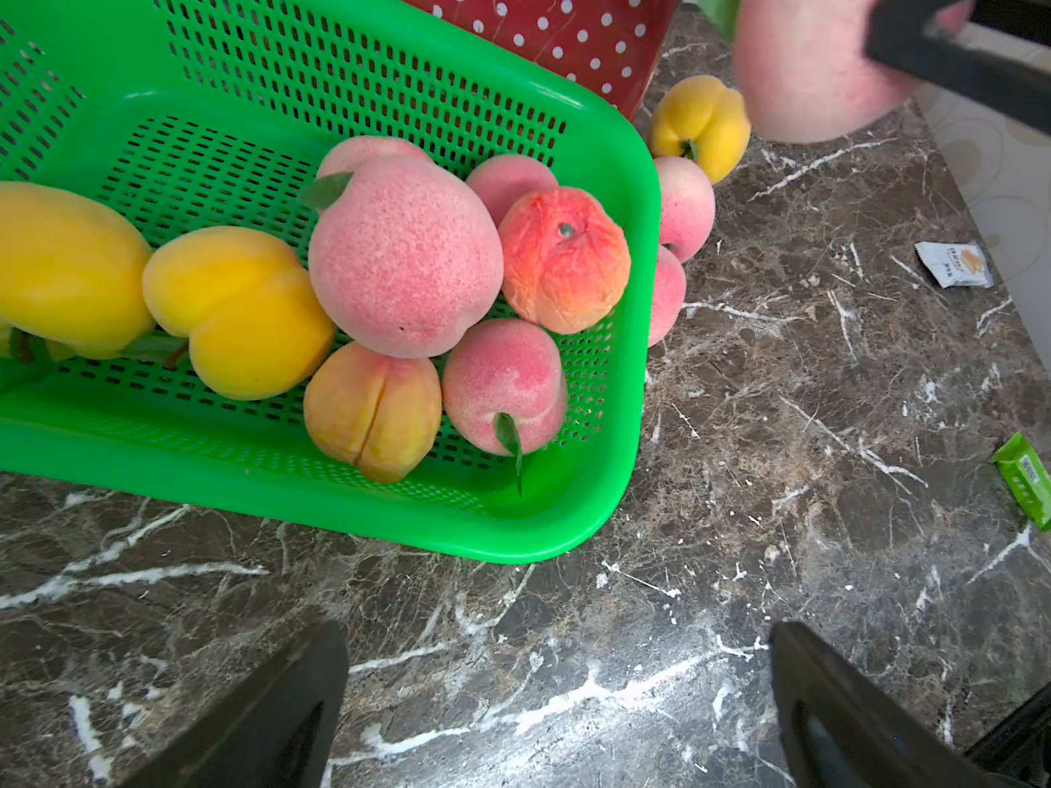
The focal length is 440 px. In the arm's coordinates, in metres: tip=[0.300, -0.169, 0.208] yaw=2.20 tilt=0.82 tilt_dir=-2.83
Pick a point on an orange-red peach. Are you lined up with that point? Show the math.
Orange-red peach: at (565, 250)
Spot straight below the gripper: (455, 574)
Error right in the picture ≈ 0.032 m
Error up in the picture ≈ 0.145 m
Picture right, in the arm's axes = (cos(yaw), sin(yaw)) = (cos(2.20), sin(2.20)) = (-0.589, 0.808)
Picture up, in the arm's axes = (-sin(yaw), cos(yaw)) = (-0.808, -0.589)
Move = error right × picture right + error up × picture up = 0.032 × (-0.589, 0.808) + 0.145 × (-0.808, -0.589) = (-0.136, -0.060) m
Goal = tip + move = (0.300, -0.169) + (-0.136, -0.060) = (0.164, -0.229) m
Distance to move = √((-0.136)² + (-0.060)²) = 0.149 m
Lined up (within 0.02 m)? 0.149 ≥ 0.02, so no
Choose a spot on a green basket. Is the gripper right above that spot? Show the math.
Green basket: at (171, 108)
Spot straight below the gripper: (455, 574)
Error right in the picture ≈ -0.200 m
Error up in the picture ≈ 0.276 m
Picture right, in the arm's axes = (cos(yaw), sin(yaw)) = (cos(2.20), sin(2.20)) = (-0.589, 0.808)
Picture up, in the arm's axes = (-sin(yaw), cos(yaw)) = (-0.808, -0.589)
Move = error right × picture right + error up × picture up = -0.200 × (-0.589, 0.808) + 0.276 × (-0.808, -0.589) = (-0.105, -0.324) m
Goal = tip + move = (0.300, -0.169) + (-0.105, -0.324) = (0.195, -0.493) m
Distance to move = √((-0.105)² + (-0.324)²) = 0.341 m
Lined up (within 0.02 m)? 0.341 ≥ 0.02, so no
